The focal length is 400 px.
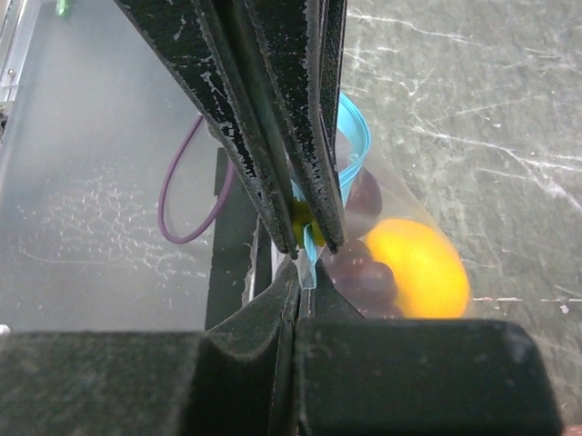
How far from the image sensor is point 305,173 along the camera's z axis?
0.095 metres

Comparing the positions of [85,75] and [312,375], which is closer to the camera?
[312,375]

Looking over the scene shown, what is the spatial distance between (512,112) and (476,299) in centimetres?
21.5

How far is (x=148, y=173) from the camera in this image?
1.786ft

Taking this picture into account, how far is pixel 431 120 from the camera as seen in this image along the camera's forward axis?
449mm

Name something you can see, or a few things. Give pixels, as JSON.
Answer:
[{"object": "strip", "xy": [354, 145]}, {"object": "yellow fruit", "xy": [416, 263]}]

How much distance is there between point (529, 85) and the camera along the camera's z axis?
425mm

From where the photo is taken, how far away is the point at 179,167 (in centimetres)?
53.2

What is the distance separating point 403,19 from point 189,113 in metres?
0.311

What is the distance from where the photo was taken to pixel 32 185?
0.604 m

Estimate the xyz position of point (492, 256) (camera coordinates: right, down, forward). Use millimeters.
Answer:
(207, 40, 389)

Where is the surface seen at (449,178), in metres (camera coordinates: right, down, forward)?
(0.176, -0.044, 0.424)

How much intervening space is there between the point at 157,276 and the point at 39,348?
486 mm

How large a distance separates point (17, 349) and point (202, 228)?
0.462 m

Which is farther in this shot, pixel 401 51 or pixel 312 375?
pixel 401 51

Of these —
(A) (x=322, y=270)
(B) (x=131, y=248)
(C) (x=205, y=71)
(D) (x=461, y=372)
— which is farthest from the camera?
(B) (x=131, y=248)

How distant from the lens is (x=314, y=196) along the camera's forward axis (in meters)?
0.100

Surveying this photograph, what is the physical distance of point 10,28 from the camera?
72.8 centimetres
